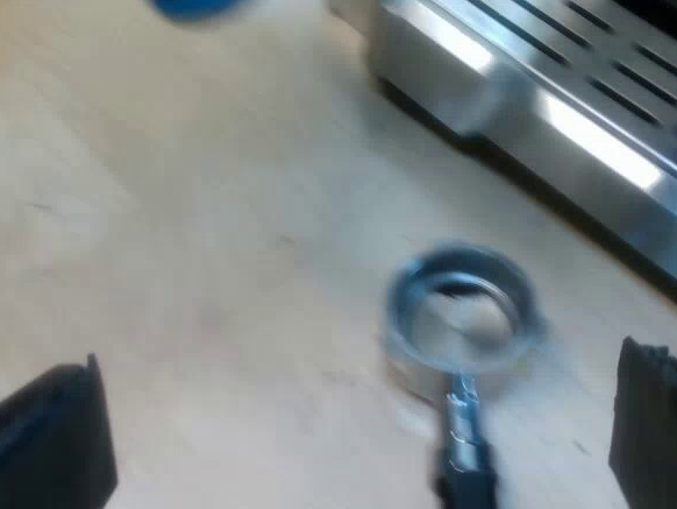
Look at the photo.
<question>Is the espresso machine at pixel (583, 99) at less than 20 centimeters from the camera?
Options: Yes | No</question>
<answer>No</answer>
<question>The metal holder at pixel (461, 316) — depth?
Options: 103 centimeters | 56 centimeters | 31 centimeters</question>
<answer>31 centimeters</answer>
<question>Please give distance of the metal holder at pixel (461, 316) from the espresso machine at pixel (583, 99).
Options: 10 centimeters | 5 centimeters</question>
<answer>10 centimeters</answer>
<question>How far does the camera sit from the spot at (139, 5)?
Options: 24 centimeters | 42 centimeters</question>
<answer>42 centimeters</answer>
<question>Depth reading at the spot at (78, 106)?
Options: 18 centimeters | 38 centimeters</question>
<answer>38 centimeters</answer>
